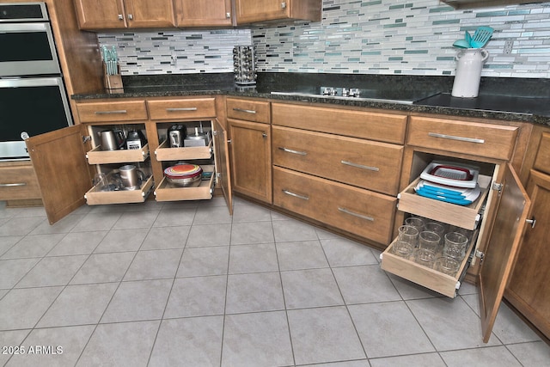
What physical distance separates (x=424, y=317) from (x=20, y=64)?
2894mm

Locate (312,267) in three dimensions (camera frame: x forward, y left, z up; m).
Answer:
(1.78, -0.21, -0.46)

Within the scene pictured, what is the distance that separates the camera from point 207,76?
2838 mm

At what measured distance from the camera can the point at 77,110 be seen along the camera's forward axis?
2377 mm

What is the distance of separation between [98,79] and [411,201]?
261cm

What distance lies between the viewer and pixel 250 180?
95.5 inches

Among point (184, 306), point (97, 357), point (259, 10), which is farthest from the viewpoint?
point (259, 10)

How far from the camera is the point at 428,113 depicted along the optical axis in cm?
148

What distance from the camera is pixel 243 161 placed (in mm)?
2412

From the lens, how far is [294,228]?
219 cm

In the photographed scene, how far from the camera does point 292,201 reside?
2.20 metres

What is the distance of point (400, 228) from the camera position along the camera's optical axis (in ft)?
5.30

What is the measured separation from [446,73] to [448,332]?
1.41 meters

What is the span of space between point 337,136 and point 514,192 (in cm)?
88

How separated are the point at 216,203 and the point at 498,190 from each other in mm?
1866

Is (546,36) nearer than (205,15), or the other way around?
(546,36)

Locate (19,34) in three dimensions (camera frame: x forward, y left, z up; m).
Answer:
(2.16, 1.71, 1.00)

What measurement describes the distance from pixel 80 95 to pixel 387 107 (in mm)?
2103

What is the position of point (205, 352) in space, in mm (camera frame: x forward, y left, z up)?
(1284, 275, -673)

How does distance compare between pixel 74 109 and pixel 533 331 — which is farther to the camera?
pixel 74 109

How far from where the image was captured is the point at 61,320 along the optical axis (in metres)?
1.46

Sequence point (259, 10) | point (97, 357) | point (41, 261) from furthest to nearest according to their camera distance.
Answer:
point (259, 10) > point (41, 261) > point (97, 357)

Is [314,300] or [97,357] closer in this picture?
[97,357]
